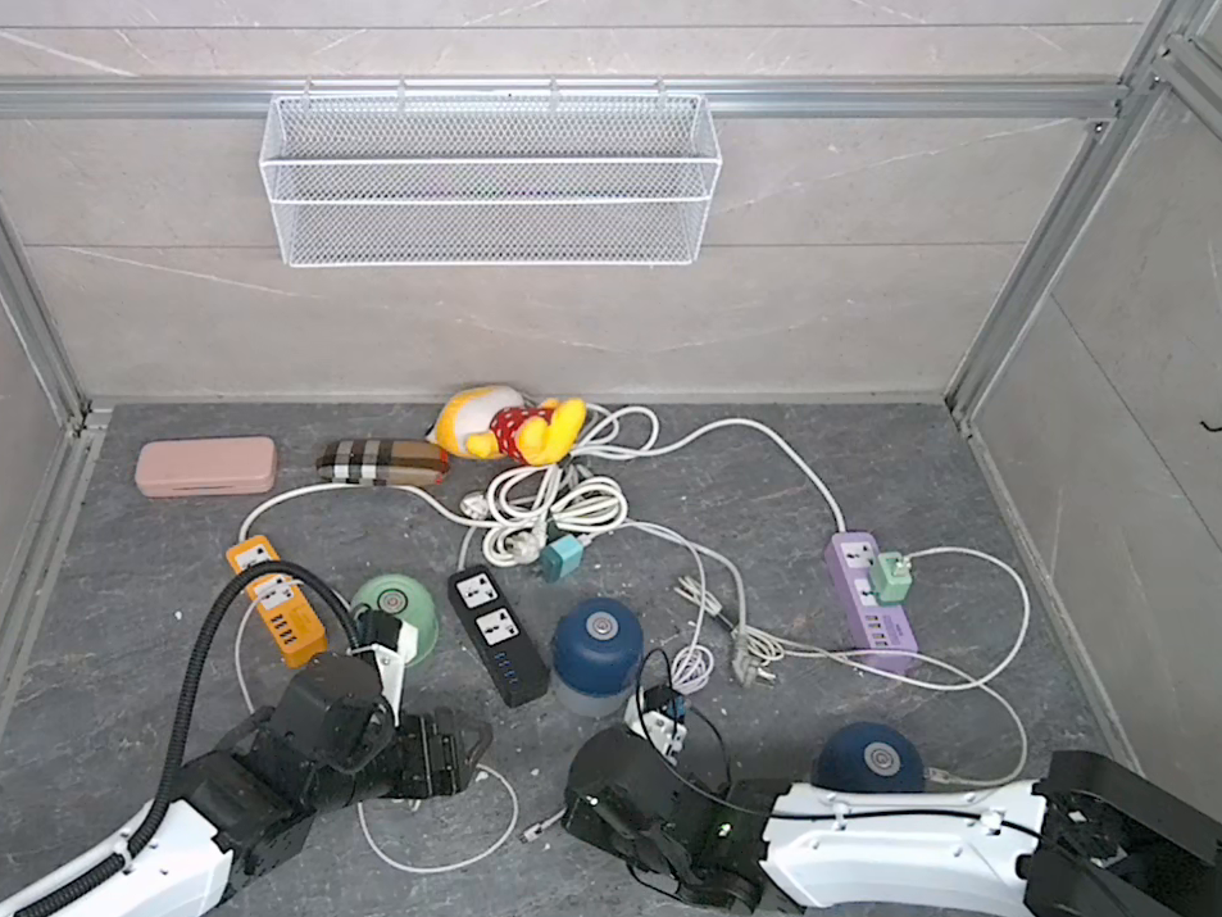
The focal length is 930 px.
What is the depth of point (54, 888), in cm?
50.4
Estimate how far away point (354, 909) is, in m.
0.834
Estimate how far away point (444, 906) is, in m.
0.834
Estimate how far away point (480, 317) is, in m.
1.171
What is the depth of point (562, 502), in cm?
108.3
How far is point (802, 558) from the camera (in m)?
1.080
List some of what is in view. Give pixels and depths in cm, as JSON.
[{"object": "green usb charger cube", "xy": [893, 585], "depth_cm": 97.9}, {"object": "yellow duck plush toy", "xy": [478, 421], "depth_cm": 111.2}, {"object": "teal charger plug", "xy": [564, 557], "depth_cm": 103.8}, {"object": "black power strip", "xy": [516, 657], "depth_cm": 96.9}, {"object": "brown plaid pouch", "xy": [363, 459], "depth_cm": 112.3}, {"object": "pink rectangular case", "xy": [190, 464], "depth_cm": 115.2}]
